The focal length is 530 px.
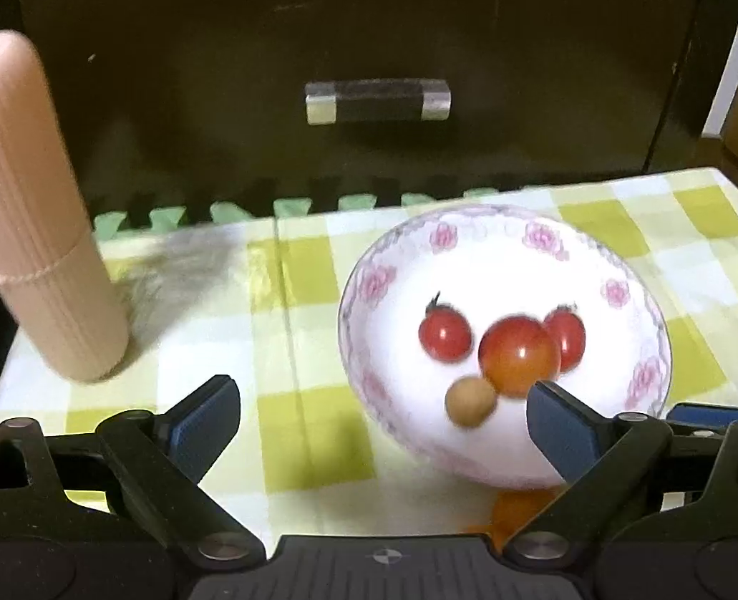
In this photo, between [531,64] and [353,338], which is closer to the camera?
[353,338]

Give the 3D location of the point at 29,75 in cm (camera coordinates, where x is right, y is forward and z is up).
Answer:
(-12.9, 15.9, 8.2)

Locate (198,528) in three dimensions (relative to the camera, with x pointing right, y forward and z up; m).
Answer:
(-0.024, 0.067, -0.032)

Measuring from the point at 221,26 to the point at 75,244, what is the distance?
153mm

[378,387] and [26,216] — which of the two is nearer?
[26,216]

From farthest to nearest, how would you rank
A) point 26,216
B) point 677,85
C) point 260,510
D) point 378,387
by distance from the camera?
point 677,85 > point 378,387 > point 260,510 > point 26,216

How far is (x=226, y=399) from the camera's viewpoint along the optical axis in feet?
0.43

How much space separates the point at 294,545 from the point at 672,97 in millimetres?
403

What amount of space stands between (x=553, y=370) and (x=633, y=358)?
59mm

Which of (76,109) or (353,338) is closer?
(353,338)

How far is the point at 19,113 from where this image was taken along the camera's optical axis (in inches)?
6.27

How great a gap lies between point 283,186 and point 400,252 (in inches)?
4.21

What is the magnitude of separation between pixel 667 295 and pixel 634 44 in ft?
0.57

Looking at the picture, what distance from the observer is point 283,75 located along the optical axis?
304 millimetres

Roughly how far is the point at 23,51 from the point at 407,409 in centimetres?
23.3

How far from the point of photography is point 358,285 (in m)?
0.29

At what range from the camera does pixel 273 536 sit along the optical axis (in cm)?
22.7

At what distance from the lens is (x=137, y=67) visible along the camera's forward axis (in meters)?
0.28

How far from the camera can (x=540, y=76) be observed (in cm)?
31.9

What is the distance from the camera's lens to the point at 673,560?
5.4 centimetres

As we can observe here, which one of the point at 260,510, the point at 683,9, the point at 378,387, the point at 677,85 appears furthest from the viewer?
the point at 677,85

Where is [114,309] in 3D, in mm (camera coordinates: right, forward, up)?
(-136, 263, -7)

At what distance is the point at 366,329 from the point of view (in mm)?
281
